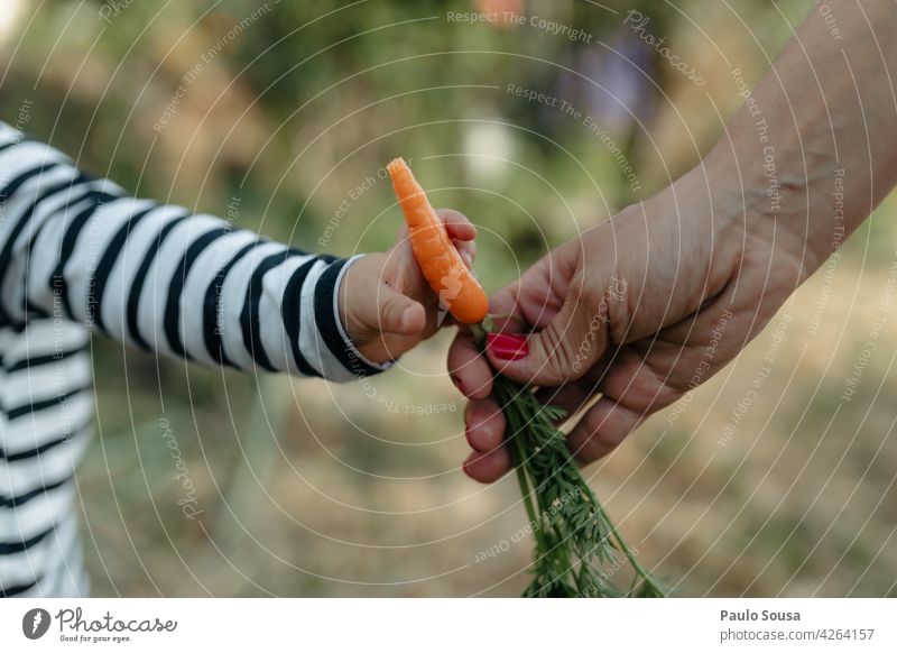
Operator: Planning a pinch grasp on the carrot seen at x=436, y=250: how wide is it? Roughly is fine.
Robot: 16 mm
Operator: how long is the carrot seen at x=436, y=250 actually, not in the image
Roughly is fine.
Robot: 74 mm
Operator: Checking: how far is the carrot seen at x=436, y=250 from my camera right now? Roughly is fine.
Robot: 510 mm
